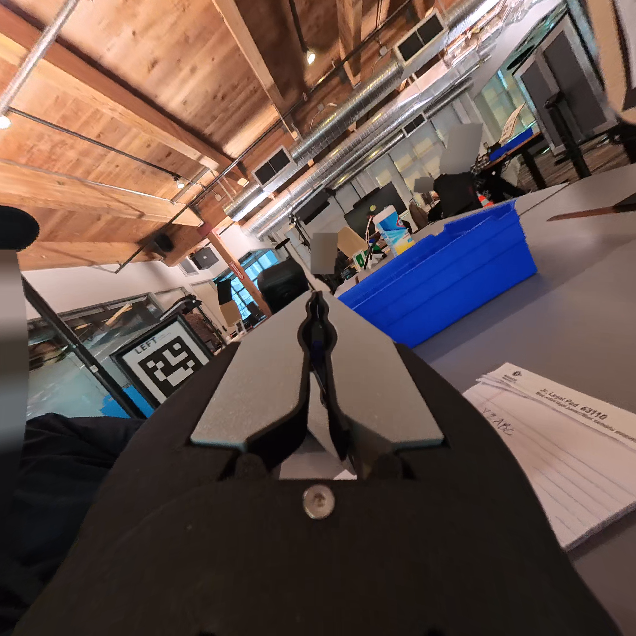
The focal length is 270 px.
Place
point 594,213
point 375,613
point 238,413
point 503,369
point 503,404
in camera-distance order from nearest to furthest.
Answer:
point 375,613, point 238,413, point 503,404, point 503,369, point 594,213

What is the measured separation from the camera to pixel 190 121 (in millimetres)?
3444

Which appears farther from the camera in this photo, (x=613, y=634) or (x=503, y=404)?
(x=503, y=404)

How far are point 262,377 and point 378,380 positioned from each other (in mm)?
35

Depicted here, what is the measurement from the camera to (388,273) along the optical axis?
55.6cm

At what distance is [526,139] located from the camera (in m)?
3.585

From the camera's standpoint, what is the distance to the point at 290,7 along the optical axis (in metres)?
2.866

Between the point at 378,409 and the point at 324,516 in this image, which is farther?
the point at 378,409

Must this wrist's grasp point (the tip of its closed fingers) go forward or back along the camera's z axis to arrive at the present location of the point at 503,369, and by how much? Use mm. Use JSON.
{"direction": "forward", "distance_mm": 93}

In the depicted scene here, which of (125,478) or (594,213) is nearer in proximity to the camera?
(125,478)

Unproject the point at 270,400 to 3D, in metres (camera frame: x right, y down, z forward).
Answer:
(-0.013, 0.023, 0.074)

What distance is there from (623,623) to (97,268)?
562.8 centimetres

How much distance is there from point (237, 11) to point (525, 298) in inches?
132.81

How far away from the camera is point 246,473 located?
0.186 feet

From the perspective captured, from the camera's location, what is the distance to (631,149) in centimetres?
235.9

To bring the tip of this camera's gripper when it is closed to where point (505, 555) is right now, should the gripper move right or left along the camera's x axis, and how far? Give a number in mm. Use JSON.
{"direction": "right", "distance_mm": 31}

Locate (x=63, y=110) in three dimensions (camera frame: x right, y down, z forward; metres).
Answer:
(-2.304, -1.882, 2.415)

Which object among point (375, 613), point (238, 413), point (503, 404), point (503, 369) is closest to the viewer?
point (375, 613)

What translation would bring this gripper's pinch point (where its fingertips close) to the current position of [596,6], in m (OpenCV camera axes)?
(0.260, -0.276, 0.097)

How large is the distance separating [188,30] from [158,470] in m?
3.792

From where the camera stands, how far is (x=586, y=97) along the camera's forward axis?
0.734m

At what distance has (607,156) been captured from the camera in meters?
3.358

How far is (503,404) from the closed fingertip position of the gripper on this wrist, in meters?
0.182

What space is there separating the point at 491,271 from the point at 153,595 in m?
0.427

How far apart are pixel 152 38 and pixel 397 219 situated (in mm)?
3095

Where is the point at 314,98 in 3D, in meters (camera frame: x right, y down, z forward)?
(-0.061, -3.528, 4.297)

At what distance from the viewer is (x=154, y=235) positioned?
4847 mm
